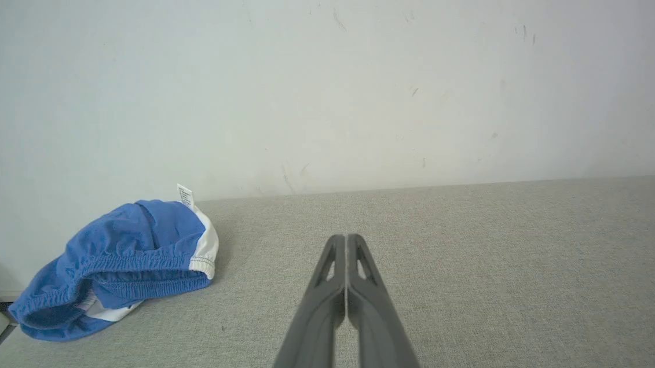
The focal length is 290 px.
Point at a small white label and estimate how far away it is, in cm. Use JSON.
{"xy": [189, 203], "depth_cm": 32.4}
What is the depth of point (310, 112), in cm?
49.0
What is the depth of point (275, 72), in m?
0.451
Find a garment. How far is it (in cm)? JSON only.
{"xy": [140, 255], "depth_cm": 26.2}
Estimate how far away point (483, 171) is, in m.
0.569
